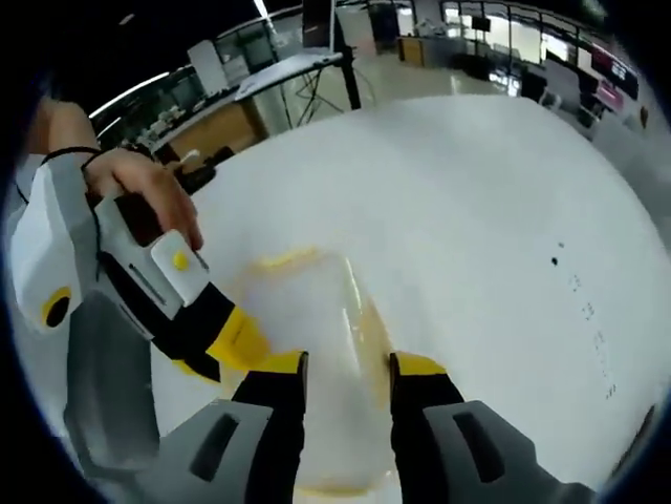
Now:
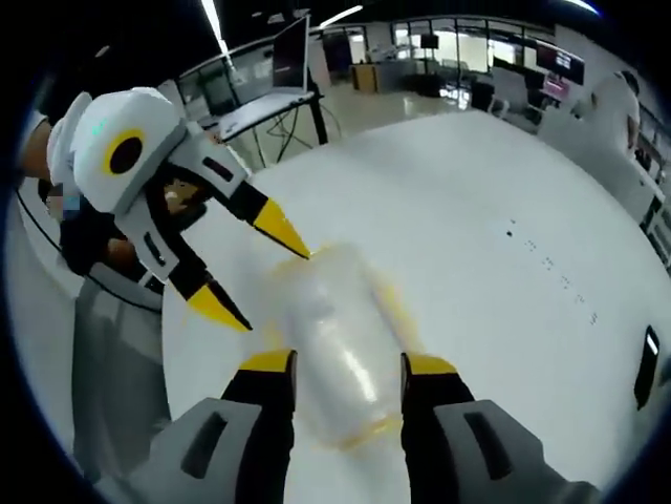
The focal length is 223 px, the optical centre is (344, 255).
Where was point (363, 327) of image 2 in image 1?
[345, 349]
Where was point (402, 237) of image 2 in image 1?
[419, 239]
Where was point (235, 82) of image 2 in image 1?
[276, 44]
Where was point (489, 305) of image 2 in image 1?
[505, 351]
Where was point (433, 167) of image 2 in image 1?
[473, 153]
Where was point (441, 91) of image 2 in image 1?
[491, 76]
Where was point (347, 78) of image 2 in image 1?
[392, 48]
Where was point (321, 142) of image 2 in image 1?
[353, 107]
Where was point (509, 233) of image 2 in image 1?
[553, 259]
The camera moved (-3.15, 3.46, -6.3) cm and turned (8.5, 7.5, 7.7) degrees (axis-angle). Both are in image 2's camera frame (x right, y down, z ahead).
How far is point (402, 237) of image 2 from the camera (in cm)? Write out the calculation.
Match in image 1: (419, 239)
Lens distortion: small
With the camera's turn undone = (419, 239) rotated by (-8.5, -7.5, -7.7) degrees = (387, 264)
Disparity in y = 264 − 237 = 27 px
Pixels from centre = 264 − 255 = 9 px
Depth = (focal length × move down − pixels from centre × move ahead) ÷ disparity = (223 × 3.46 − 9 × (-6.3)) ÷ 27 = (771.58 − (-56.7)) ÷ 27 = 828.28 ÷ 27 = 30.7 cm
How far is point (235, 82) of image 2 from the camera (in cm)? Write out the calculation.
Match in image 1: (276, 44)
Lens distortion: too large to triangulate
Estimated depth ≈ 343.7 cm
